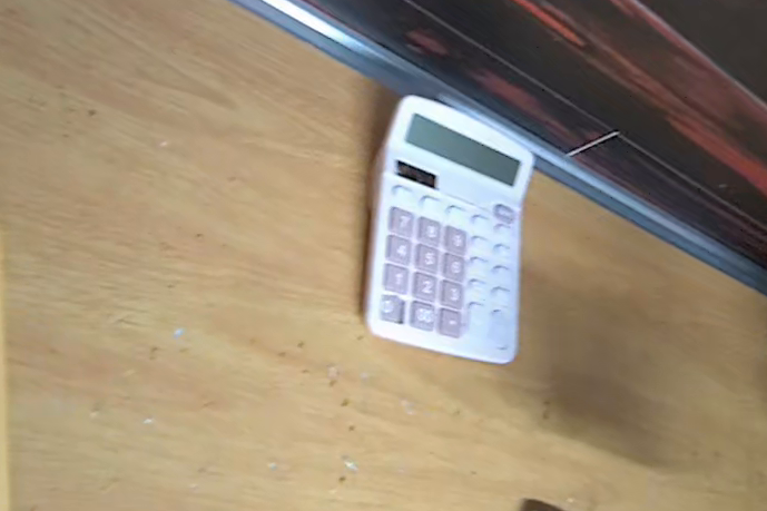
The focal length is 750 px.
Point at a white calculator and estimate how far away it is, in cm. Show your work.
Location: (452, 172)
Edge pixels: (437, 350), (458, 112)
Apparent size = √((458 - 437)² + (350 - 112)²) = 239 px
True size ≈ 15.2 cm
Depth = focal length × true size / apparent size = 750 × 15.2 / 239 = 47.7 cm
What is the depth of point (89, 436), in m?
0.334
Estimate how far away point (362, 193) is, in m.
0.489
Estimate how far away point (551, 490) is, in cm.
50.7
